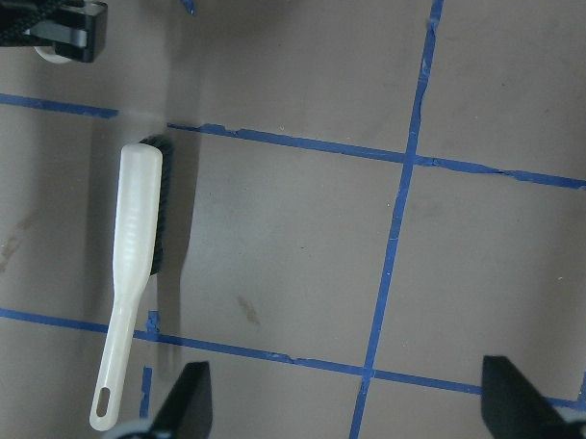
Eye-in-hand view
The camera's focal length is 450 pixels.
Horizontal and vertical move so the jaws point at the handle @ (110, 383), in millimetres? Count right and up as positive.
(-201, -136)
